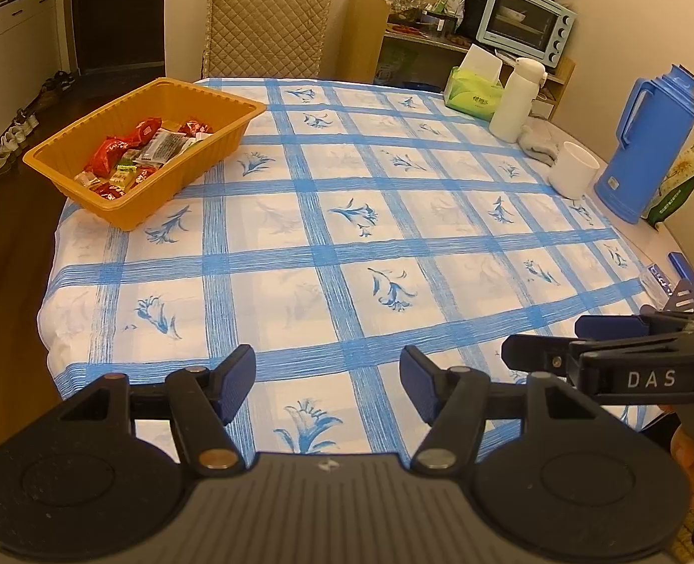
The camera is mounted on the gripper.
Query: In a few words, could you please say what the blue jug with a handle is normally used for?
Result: Holding and pouring liquids
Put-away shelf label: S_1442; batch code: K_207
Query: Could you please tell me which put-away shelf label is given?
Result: Shelf label S_1442
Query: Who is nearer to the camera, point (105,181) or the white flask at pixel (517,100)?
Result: point (105,181)
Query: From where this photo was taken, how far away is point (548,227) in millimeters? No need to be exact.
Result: 522
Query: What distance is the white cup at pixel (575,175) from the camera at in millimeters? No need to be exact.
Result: 563
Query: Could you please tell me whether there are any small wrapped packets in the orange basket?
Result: Yes, there are several small wrapped packets in the orange basket.
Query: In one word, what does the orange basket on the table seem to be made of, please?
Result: Plastic
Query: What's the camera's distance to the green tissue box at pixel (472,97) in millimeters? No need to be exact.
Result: 714
